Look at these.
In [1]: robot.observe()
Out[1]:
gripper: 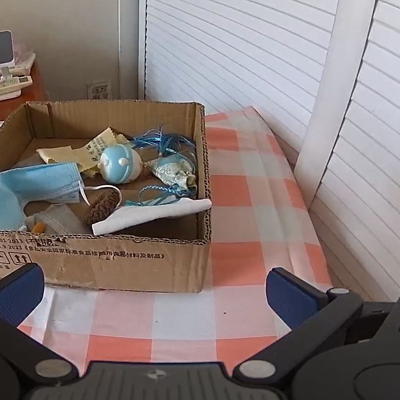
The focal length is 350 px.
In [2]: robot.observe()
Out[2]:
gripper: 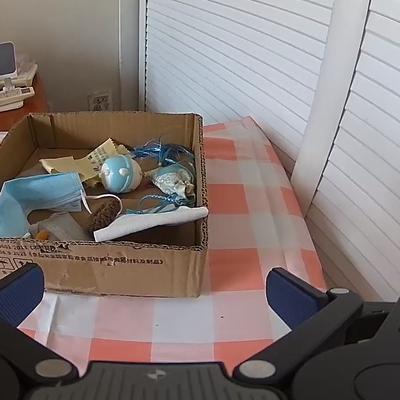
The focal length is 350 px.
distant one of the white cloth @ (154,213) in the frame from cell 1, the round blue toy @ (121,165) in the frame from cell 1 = The round blue toy
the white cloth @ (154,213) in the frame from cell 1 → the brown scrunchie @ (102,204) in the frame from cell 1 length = 0.105 m
